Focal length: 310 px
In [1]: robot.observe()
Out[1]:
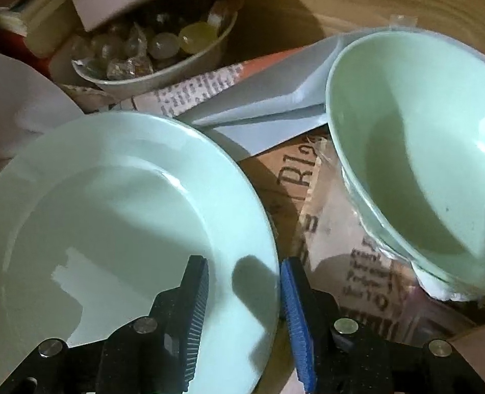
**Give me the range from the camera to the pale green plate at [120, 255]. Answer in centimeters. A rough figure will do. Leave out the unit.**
15

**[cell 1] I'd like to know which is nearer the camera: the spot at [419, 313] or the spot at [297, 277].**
spot at [297, 277]

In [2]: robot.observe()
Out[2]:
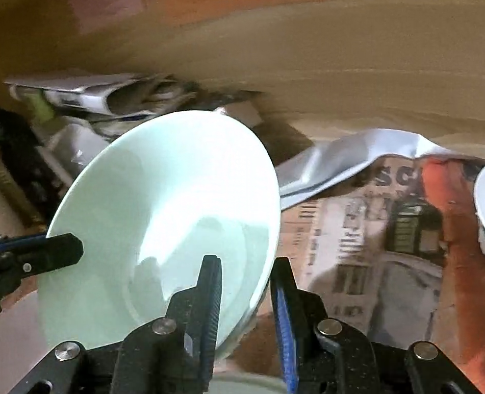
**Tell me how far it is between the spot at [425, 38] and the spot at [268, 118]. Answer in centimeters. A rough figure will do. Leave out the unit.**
22

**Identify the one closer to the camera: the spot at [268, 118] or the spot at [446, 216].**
spot at [446, 216]

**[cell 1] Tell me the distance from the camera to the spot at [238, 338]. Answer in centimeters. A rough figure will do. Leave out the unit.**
12

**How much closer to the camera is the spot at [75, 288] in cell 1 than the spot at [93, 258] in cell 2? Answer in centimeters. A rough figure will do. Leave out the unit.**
3

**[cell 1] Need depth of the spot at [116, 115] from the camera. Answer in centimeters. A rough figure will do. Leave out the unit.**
16

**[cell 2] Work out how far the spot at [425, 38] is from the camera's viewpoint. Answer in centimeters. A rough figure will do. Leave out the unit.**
24

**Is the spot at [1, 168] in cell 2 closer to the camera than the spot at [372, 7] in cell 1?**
no

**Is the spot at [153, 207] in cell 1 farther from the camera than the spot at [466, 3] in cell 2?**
no

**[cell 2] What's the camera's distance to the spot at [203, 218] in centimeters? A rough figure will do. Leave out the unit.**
18

